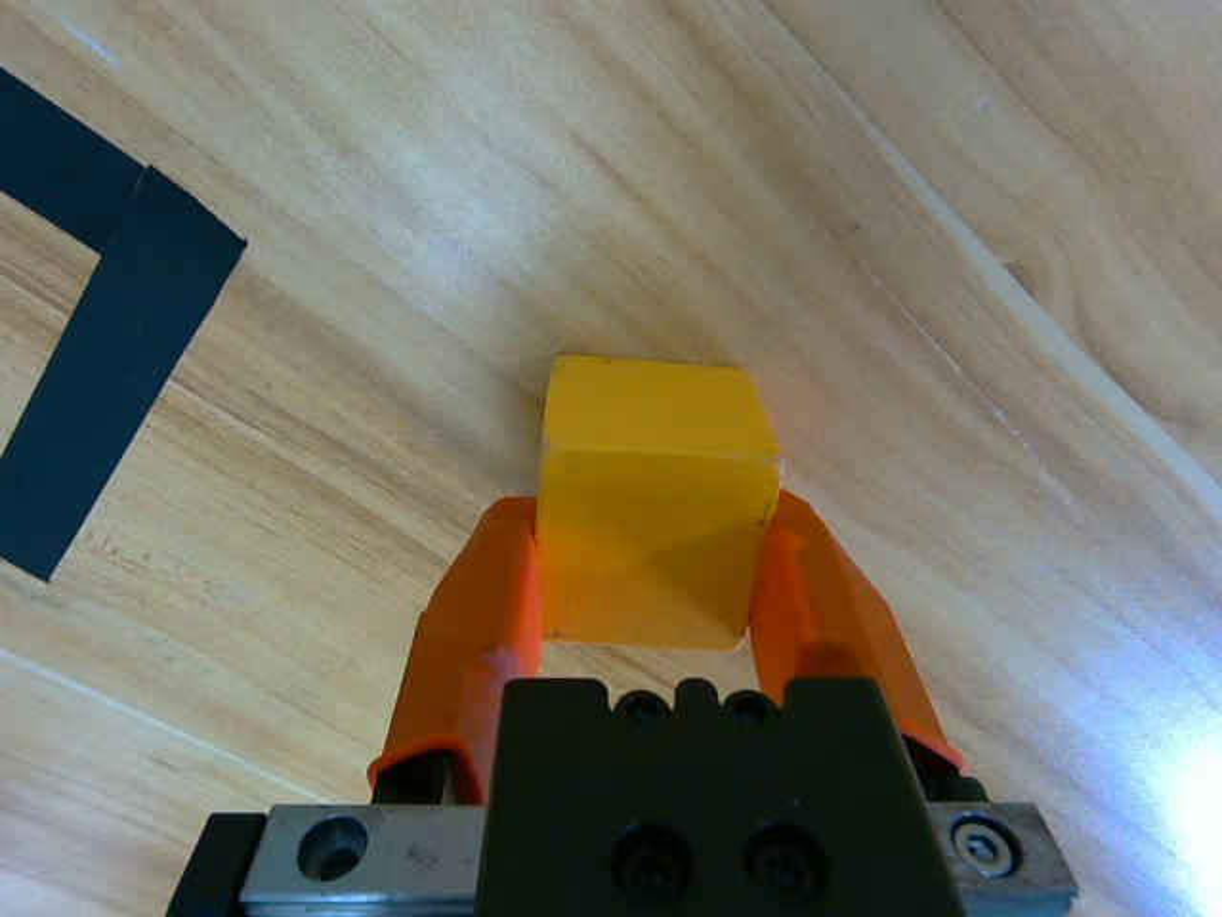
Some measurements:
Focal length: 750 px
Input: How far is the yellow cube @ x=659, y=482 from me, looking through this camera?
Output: The camera is 0.119 m from the yellow cube @ x=659, y=482.
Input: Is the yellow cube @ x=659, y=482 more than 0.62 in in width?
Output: yes
